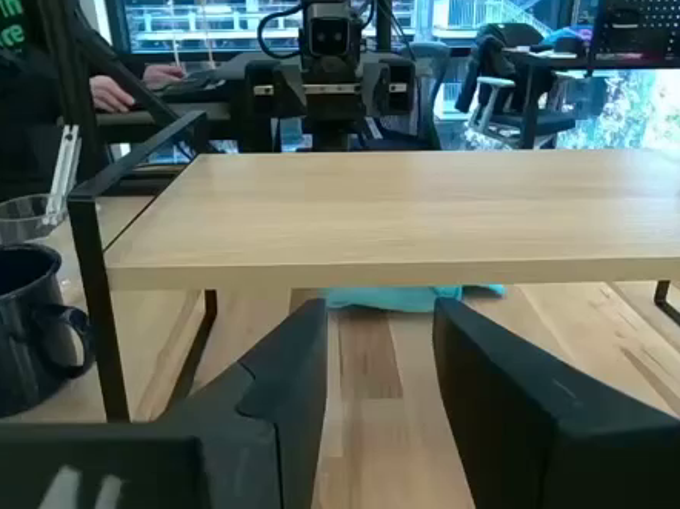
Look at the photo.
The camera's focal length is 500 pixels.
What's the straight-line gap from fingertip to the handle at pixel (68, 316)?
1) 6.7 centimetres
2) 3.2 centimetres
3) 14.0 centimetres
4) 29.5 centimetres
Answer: 4
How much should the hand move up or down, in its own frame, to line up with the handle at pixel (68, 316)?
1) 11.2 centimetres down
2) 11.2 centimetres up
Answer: 1
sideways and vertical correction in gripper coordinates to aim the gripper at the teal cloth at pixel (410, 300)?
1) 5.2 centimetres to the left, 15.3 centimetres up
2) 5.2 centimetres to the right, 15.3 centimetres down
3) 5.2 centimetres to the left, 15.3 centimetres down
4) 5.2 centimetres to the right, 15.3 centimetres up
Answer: 2
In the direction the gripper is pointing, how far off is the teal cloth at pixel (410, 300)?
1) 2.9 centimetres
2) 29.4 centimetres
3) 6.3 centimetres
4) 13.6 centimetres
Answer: 2
